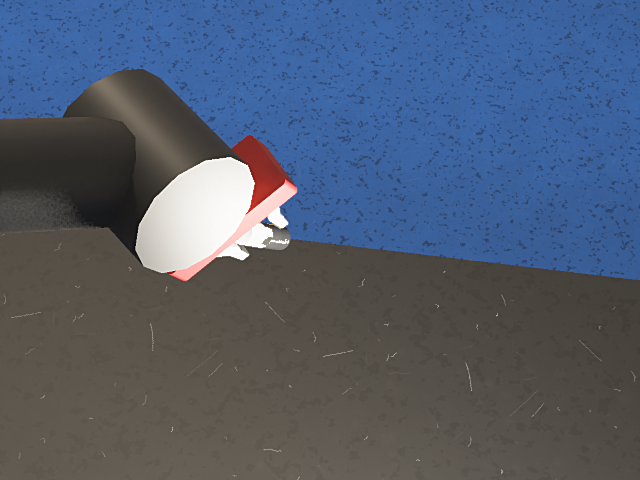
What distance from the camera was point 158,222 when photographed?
119.8cm

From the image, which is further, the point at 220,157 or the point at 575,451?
the point at 575,451

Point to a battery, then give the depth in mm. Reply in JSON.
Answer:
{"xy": [266, 237], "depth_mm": 1444}

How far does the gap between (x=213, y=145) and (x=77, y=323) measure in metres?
0.699

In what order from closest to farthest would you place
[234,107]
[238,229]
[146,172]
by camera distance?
[146,172]
[238,229]
[234,107]

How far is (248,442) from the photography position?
1.786 m

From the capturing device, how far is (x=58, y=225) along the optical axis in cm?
118.6

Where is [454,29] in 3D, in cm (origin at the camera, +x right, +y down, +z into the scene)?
(21.3, -33.3, 320.0)

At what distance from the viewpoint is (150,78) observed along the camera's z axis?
1245 mm

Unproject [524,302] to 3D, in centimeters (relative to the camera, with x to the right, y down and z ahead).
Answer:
(19.1, 5.8, 189.1)

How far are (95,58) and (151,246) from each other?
1.983m

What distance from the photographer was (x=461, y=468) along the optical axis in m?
1.768

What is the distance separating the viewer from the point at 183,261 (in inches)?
48.79

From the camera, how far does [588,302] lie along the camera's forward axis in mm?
1891

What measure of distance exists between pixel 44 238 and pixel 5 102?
118.9 centimetres

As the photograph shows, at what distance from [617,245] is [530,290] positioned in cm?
103.1

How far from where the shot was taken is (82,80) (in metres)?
3.123

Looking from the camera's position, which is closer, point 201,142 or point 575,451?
point 201,142
